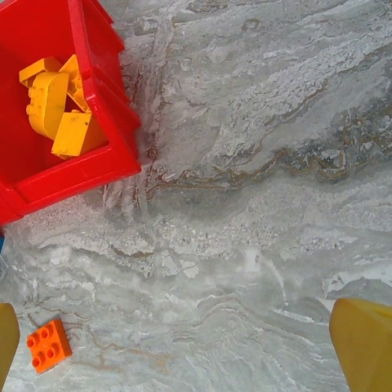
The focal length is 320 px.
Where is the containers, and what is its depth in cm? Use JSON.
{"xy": [72, 184], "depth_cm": 25.6}
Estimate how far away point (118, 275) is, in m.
0.261
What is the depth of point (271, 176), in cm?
23.1
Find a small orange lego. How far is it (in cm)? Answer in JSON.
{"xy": [47, 344], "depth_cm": 26.0}
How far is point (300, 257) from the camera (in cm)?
21.1
